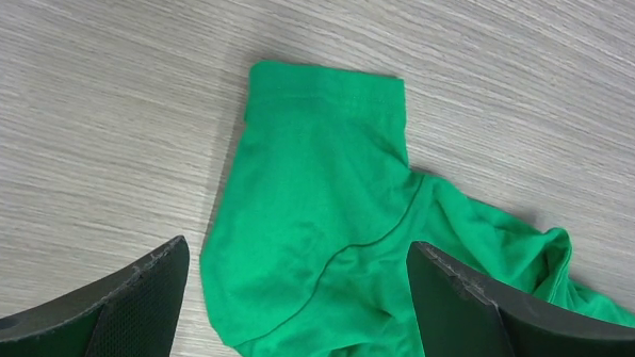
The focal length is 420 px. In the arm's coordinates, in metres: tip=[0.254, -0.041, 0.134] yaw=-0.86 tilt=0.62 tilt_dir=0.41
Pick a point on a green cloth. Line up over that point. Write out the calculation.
Green cloth: at (325, 207)
Spot straight below the gripper: (265, 174)
Offset right in the image ≈ 0.039 m
Offset up in the image ≈ -0.024 m
Image right, in the arm's axes = (cos(yaw), sin(yaw)) = (cos(-0.86), sin(-0.86)) = (0.652, -0.758)
Image up, in the arm's axes = (-sin(yaw), cos(yaw)) = (0.758, 0.652)
Move = offset right × image right + offset up × image up = 0.039 × (0.652, -0.758) + (-0.024) × (0.758, 0.652) = (0.007, -0.045) m
Goal = tip + move = (0.254, -0.041) + (0.007, -0.045) = (0.261, -0.086) m
Distance to move = √(0.007² + (-0.045)²) = 0.046 m
Lined up before the move (within 0.02 m)? 0.046 ≥ 0.02, so no
